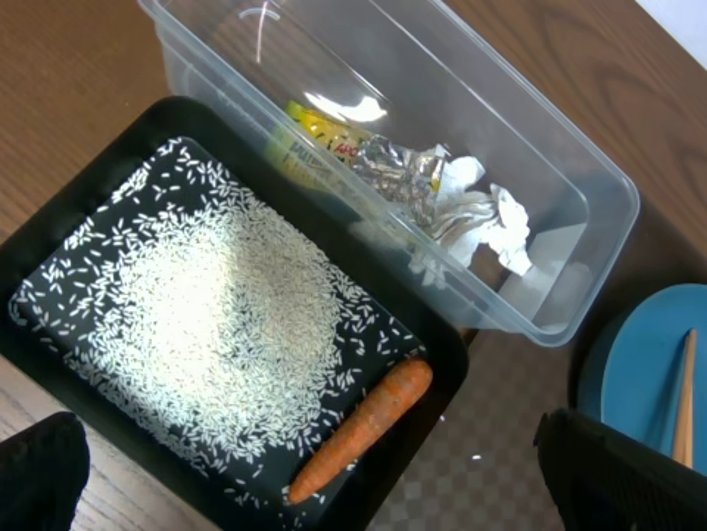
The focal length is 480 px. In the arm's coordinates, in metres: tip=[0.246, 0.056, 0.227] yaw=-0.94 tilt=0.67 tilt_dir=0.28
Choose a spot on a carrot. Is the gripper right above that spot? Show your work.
Carrot: pixel (399, 390)
Spot straight below the gripper: (212, 373)
Offset right in the image ≈ 0.123 m
Offset up in the image ≈ -0.010 m
Image right, in the arm's axes = (cos(yaw), sin(yaw)) = (cos(-0.94), sin(-0.94)) = (0.590, -0.808)
Image up, in the arm's axes = (-sin(yaw), cos(yaw)) = (0.808, 0.590)
Move = offset right × image right + offset up × image up = 0.123 × (0.590, -0.808) + (-0.010) × (0.808, 0.590) = (0.064, -0.105) m
Goal = tip + move = (0.246, 0.056) + (0.064, -0.105) = (0.310, -0.049) m
Distance to move = √(0.064² + (-0.105)²) = 0.123 m
Lined up (within 0.02 m)? 0.123 ≥ 0.02, so no
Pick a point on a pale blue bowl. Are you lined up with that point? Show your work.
Pale blue bowl: pixel (632, 373)
Spot straight below the gripper: (212, 373)
Offset right in the image ≈ 0.343 m
Offset up in the image ≈ -0.002 m
Image right, in the arm's axes = (cos(yaw), sin(yaw)) = (cos(-0.94), sin(-0.94)) = (0.590, -0.808)
Image up, in the arm's axes = (-sin(yaw), cos(yaw)) = (0.808, 0.590)
Move = offset right × image right + offset up × image up = 0.343 × (0.590, -0.808) + (-0.002) × (0.808, 0.590) = (0.201, -0.278) m
Goal = tip + move = (0.246, 0.056) + (0.201, -0.278) = (0.447, -0.222) m
Distance to move = √(0.201² + (-0.278)²) = 0.343 m
Lined up (within 0.02 m)? 0.343 ≥ 0.02, so no
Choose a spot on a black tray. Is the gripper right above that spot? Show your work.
Black tray: pixel (177, 118)
Spot straight below the gripper: (212, 373)
Offset right in the image ≈ -0.032 m
Offset up in the image ≈ 0.168 m
Image right, in the arm's axes = (cos(yaw), sin(yaw)) = (cos(-0.94), sin(-0.94)) = (0.590, -0.808)
Image up, in the arm's axes = (-sin(yaw), cos(yaw)) = (0.808, 0.590)
Move = offset right × image right + offset up × image up = -0.032 × (0.590, -0.808) + 0.168 × (0.808, 0.590) = (0.117, 0.125) m
Goal = tip + move = (0.246, 0.056) + (0.117, 0.125) = (0.363, 0.181) m
Distance to move = √(0.117² + 0.125²) = 0.171 m
Lined up (within 0.02 m)? 0.171 ≥ 0.02, so no
